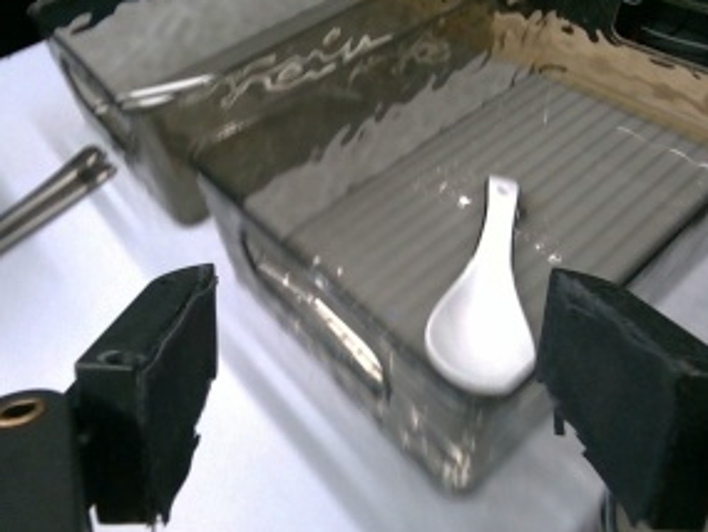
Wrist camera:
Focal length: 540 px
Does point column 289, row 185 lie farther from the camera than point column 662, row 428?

yes

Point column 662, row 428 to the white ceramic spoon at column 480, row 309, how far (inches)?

6.5 inches

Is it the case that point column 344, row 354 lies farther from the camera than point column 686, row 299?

no

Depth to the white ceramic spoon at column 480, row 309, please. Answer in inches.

9.3 inches

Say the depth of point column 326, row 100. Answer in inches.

9.9 inches

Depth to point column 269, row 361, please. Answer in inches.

9.2 inches

